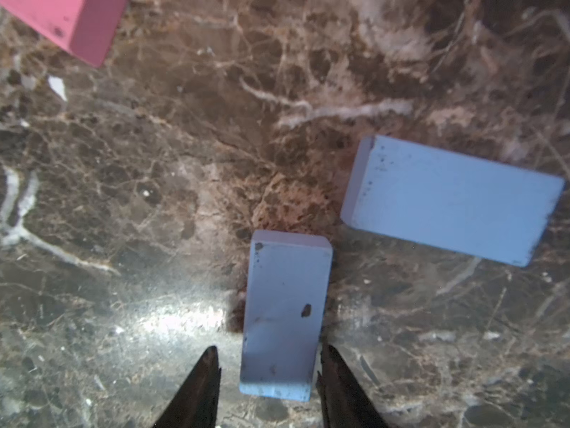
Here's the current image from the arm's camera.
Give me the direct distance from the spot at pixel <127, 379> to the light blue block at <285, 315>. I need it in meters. 0.088
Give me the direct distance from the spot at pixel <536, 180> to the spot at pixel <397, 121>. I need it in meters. 0.044
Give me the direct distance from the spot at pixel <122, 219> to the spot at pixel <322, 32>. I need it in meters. 0.099
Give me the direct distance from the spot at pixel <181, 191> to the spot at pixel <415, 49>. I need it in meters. 0.095
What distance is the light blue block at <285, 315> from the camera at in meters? 0.085
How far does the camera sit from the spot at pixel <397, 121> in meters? 0.089
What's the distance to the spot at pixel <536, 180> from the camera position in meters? 0.080
